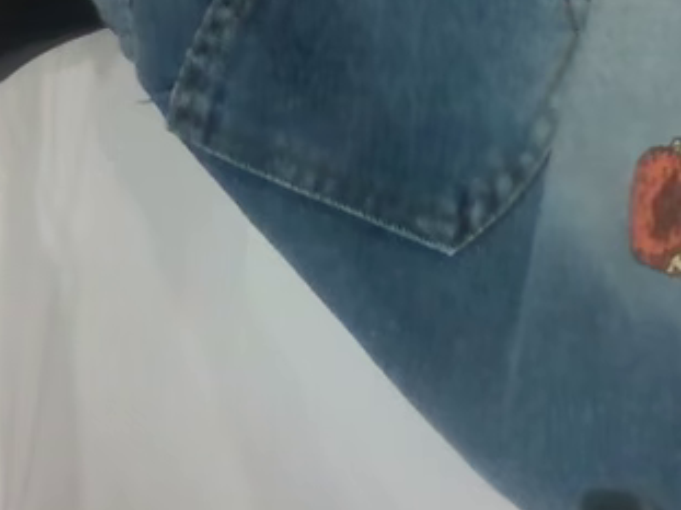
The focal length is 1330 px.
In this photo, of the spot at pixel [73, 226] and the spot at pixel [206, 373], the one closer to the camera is the spot at pixel [206, 373].
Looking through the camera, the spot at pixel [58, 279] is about 59.7 centimetres away.
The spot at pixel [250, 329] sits 45.6 centimetres from the camera.
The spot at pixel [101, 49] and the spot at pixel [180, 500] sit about 18.2 centimetres from each other.
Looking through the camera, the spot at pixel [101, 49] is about 54.6 centimetres away.
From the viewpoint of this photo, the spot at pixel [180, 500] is 50.8 centimetres away.
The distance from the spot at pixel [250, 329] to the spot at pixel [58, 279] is 16.9 centimetres.
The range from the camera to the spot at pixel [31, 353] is 62.8 centimetres.
